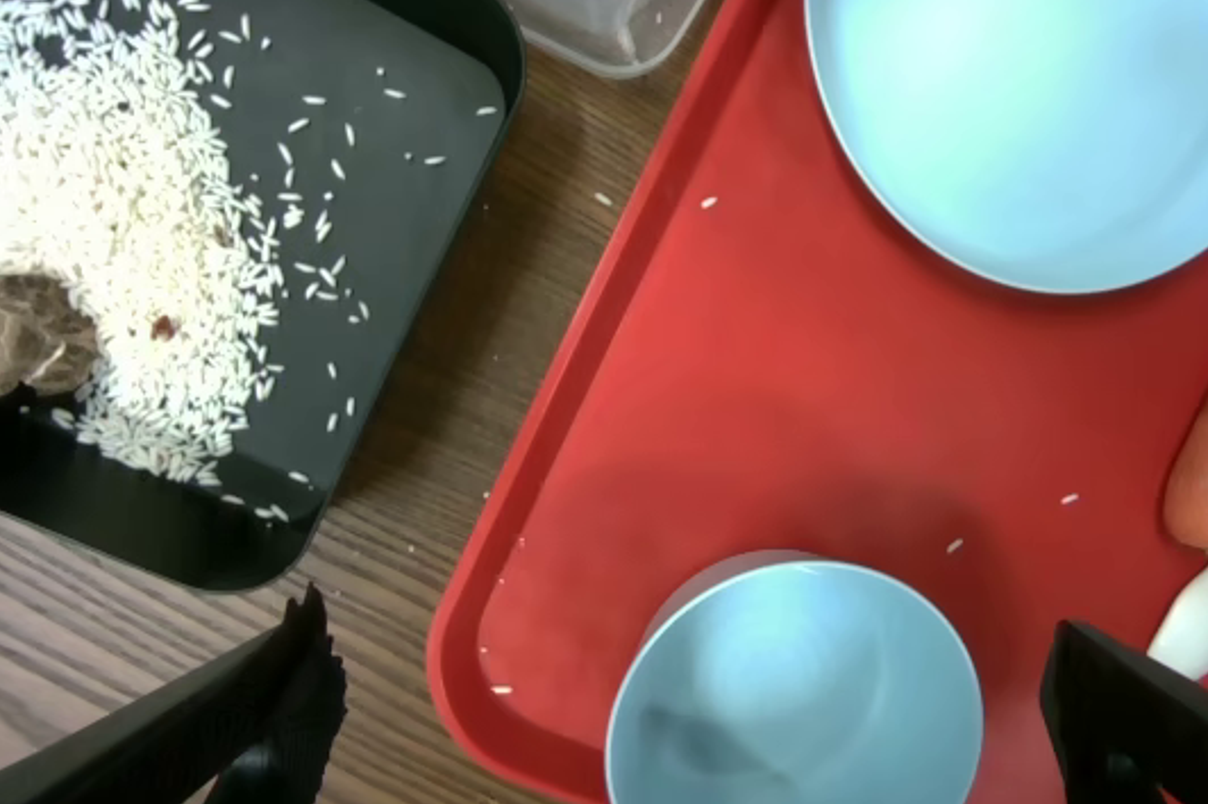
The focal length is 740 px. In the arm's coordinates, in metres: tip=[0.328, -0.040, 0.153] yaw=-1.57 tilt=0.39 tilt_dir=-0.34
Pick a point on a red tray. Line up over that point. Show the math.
Red tray: pixel (714, 353)
Going straight down, the gripper lands at: (625, 455)
Offset right in the picture ≈ 0.030 m
Offset up in the picture ≈ 0.036 m
Picture right, in the arm's axes = (cos(yaw), sin(yaw)) = (cos(-1.57), sin(-1.57)) = (0.001, -1.000)
Picture up, in the arm's axes = (-sin(yaw), cos(yaw)) = (1.000, 0.001)
Move = offset right × picture right + offset up × picture up = 0.030 × (0.001, -1.000) + 0.036 × (1.000, 0.001) = (0.036, -0.030) m
Target = tip + move = (0.328, -0.040) + (0.036, -0.030) = (0.364, -0.070) m
Distance to move = √(0.036² + (-0.030)²) = 0.047 m
Lined up before moving (within 0.02 m)? 0.047 ≥ 0.02, so no
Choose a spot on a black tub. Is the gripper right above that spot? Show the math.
Black tub: pixel (396, 126)
Going straight down, the gripper lands at: (625, 455)
Offset right in the picture ≈ -0.073 m
Offset up in the picture ≈ 0.108 m
Picture right, in the arm's axes = (cos(yaw), sin(yaw)) = (cos(-1.57), sin(-1.57)) = (0.001, -1.000)
Picture up, in the arm's axes = (-sin(yaw), cos(yaw)) = (1.000, 0.001)
Move = offset right × picture right + offset up × picture up = -0.073 × (0.001, -1.000) + 0.108 × (1.000, 0.001) = (0.108, 0.073) m
Target = tip + move = (0.328, -0.040) + (0.108, 0.073) = (0.436, 0.033) m
Distance to move = √(0.108² + 0.073²) = 0.130 m
Lined up (within 0.02 m)? 0.130 ≥ 0.02, so no
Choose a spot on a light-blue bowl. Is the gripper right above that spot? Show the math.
Light-blue bowl: pixel (793, 693)
Going straight down, the gripper lands at: (625, 455)
Offset right in the picture ≈ 0.062 m
Offset up in the picture ≈ -0.089 m
Picture right, in the arm's axes = (cos(yaw), sin(yaw)) = (cos(-1.57), sin(-1.57)) = (0.001, -1.000)
Picture up, in the arm's axes = (-sin(yaw), cos(yaw)) = (1.000, 0.001)
Move = offset right × picture right + offset up × picture up = 0.062 × (0.001, -1.000) + (-0.089) × (1.000, 0.001) = (-0.089, -0.062) m
Target = tip + move = (0.328, -0.040) + (-0.089, -0.062) = (0.239, -0.102) m
Distance to move = √((-0.089)² + (-0.062)²) = 0.108 m
Lined up (within 0.02 m)? 0.108 ≥ 0.02, so no
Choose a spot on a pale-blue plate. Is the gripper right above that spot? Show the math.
Pale-blue plate: pixel (1077, 114)
Going straight down, the gripper lands at: (625, 455)
Offset right in the picture ≈ 0.160 m
Offset up in the picture ≈ 0.122 m
Picture right, in the arm's axes = (cos(yaw), sin(yaw)) = (cos(-1.57), sin(-1.57)) = (0.001, -1.000)
Picture up, in the arm's axes = (-sin(yaw), cos(yaw)) = (1.000, 0.001)
Move = offset right × picture right + offset up × picture up = 0.160 × (0.001, -1.000) + 0.122 × (1.000, 0.001) = (0.122, -0.160) m
Target = tip + move = (0.328, -0.040) + (0.122, -0.160) = (0.450, -0.200) m
Distance to move = √(0.122² + (-0.160)²) = 0.201 m
Lined up (within 0.02 m)? 0.201 ≥ 0.02, so no
